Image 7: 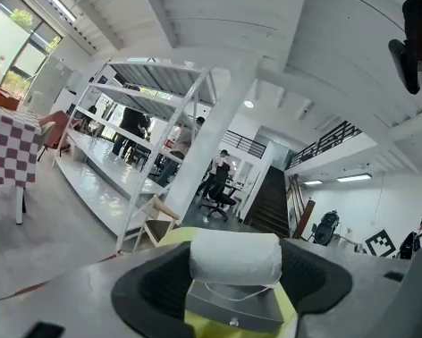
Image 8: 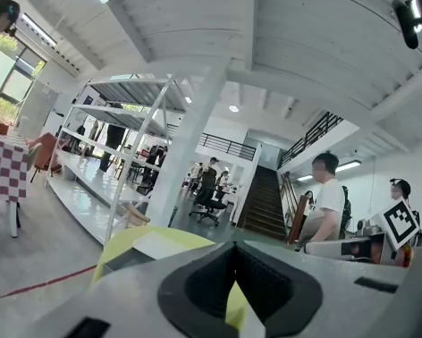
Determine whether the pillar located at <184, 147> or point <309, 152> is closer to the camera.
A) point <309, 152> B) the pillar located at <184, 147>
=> B
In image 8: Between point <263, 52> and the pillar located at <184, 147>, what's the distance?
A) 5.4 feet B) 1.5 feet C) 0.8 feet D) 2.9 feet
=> A
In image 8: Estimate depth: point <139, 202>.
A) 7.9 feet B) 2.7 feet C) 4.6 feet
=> C
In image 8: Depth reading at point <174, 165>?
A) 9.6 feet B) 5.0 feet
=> B
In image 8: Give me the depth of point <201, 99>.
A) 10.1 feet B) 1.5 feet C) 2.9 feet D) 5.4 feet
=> D
